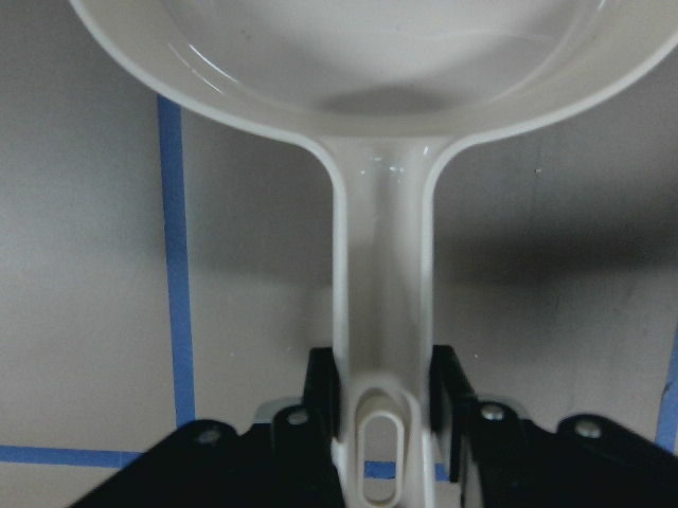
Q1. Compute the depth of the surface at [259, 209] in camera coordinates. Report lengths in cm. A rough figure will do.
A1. Roughly 22 cm.

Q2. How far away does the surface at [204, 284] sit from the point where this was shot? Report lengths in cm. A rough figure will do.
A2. Looks like 23 cm.

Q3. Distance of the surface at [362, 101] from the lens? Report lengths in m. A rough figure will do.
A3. Depth: 0.20 m.

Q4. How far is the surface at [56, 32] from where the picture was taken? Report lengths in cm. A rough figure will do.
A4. 21 cm.

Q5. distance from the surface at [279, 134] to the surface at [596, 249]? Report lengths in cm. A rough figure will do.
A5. 15 cm or so.

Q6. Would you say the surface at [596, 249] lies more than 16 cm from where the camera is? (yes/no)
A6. yes

